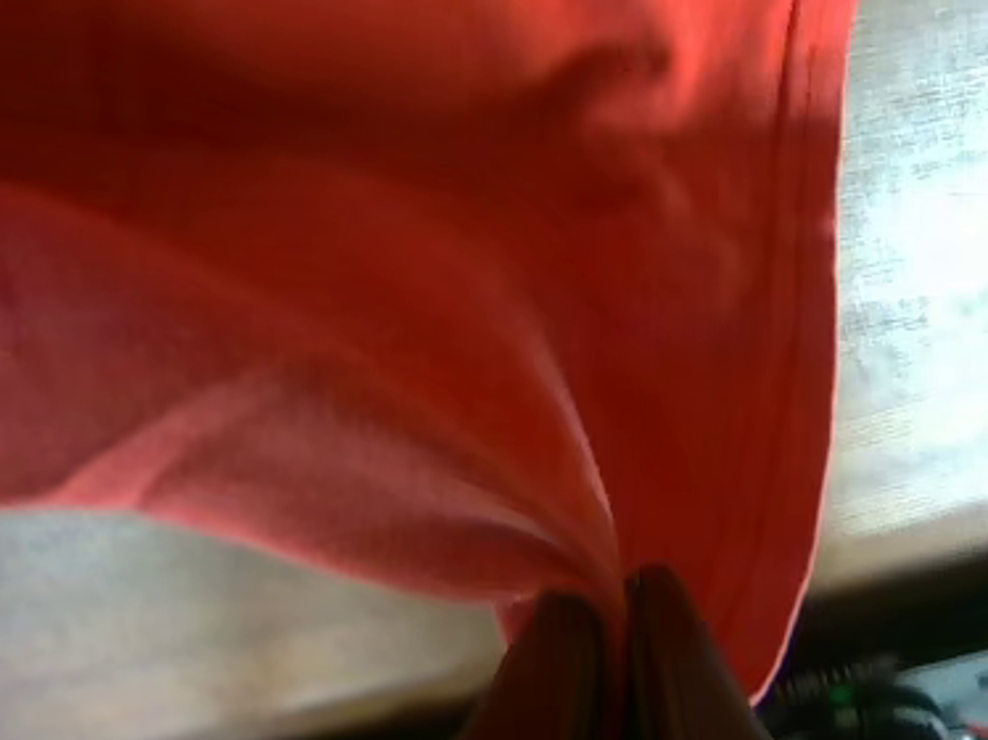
What lateral offset separates the cloth at [305, 120] from the gripper's fingertips (centimeters)? Tell me briefly.
Approximately 6.9 centimetres left.
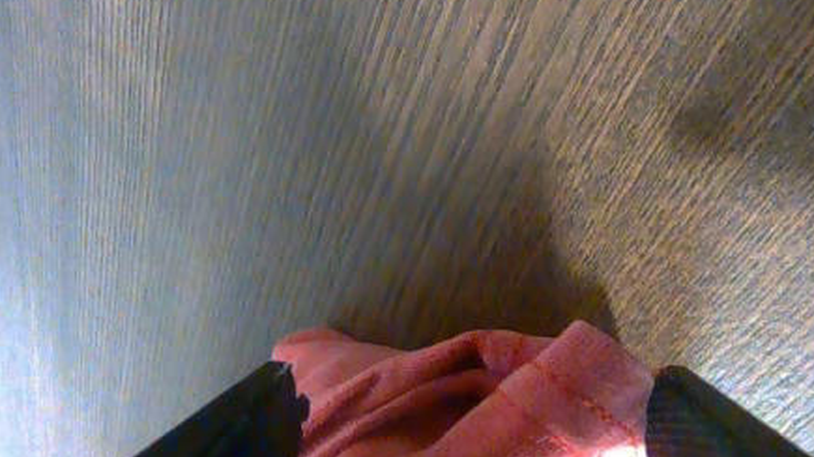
What lateral offset separates the cloth at [487, 420] from the gripper's fingertips (centimeters)? Tell me briefly.
Approximately 0.3 centimetres right.
